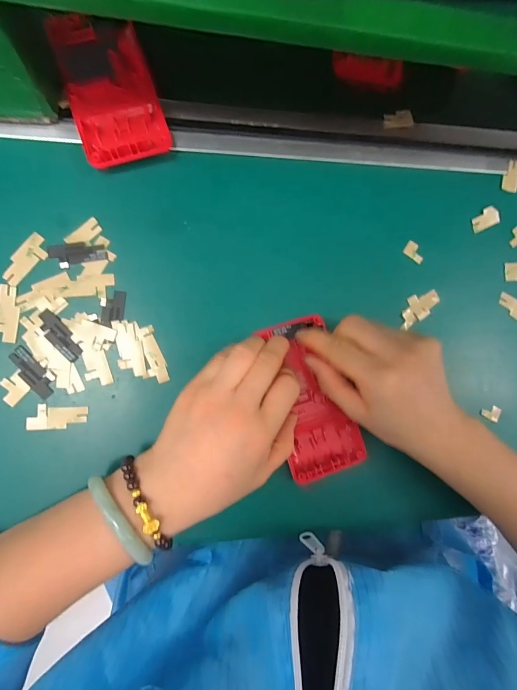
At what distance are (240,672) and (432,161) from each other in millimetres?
394

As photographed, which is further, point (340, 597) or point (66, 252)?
point (66, 252)

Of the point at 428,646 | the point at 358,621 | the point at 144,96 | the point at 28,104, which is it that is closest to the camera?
the point at 358,621

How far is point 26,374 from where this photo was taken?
9.66 inches

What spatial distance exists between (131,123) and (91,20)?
0.079 meters

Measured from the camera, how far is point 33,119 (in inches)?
9.65

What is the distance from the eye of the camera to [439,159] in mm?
303

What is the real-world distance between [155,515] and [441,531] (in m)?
0.298

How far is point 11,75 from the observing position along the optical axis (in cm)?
20.9

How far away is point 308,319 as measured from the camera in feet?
0.902

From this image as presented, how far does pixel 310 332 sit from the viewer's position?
0.263 meters

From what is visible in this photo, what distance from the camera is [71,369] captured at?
251mm

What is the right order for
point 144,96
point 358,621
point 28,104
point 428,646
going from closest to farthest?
point 358,621
point 428,646
point 28,104
point 144,96

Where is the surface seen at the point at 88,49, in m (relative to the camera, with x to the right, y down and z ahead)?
(-0.126, -0.218, 0.253)

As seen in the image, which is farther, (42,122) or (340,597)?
(42,122)

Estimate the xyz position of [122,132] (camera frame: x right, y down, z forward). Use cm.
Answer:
(-10.2, -15.9, 25.7)

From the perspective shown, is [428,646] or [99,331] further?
[99,331]

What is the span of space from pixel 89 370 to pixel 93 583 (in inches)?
5.38

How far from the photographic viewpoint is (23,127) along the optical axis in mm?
255

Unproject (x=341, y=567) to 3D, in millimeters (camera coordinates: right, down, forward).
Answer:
(48, 129, 199)

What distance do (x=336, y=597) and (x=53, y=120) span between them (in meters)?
0.359

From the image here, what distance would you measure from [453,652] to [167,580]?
181mm

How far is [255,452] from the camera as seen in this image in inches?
8.43
